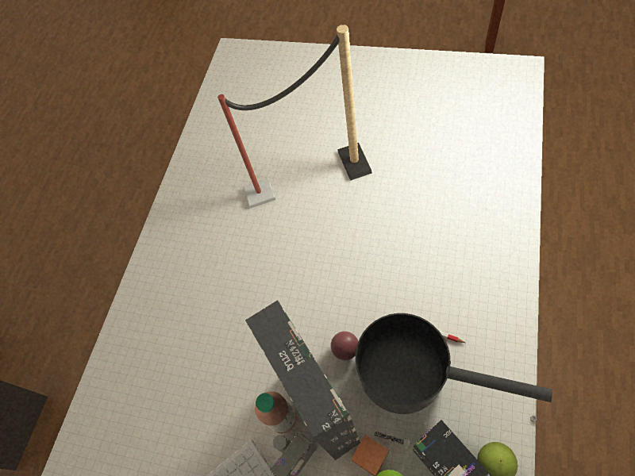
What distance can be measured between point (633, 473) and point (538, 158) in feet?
3.542

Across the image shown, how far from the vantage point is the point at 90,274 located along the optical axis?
2.138 m

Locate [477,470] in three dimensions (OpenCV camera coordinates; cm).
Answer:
(25.9, 37.7, 83.6)

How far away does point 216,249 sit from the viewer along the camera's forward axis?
3.912ft

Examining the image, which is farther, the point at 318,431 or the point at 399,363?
the point at 399,363

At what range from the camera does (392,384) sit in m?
1.001

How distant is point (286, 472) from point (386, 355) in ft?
0.967

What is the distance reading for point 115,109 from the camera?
2.561 metres

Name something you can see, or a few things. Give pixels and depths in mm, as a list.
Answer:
- cylinder (281, 443): 925 mm
- bolt (394, 439): 947 mm
- box (304, 381): 700 mm
- pot (417, 366): 1012 mm

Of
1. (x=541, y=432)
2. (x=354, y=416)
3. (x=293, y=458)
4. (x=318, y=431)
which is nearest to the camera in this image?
(x=318, y=431)

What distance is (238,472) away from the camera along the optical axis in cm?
94.7

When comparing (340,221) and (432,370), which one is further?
(340,221)

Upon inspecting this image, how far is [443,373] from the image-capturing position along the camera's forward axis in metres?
0.990

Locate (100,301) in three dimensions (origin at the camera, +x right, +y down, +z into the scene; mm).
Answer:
(-870, 256, 2072)

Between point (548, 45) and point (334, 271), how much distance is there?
192.9 cm

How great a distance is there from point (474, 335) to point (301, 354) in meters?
0.460

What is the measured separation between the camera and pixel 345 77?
3.275ft

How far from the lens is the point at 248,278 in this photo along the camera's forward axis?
114.8 cm
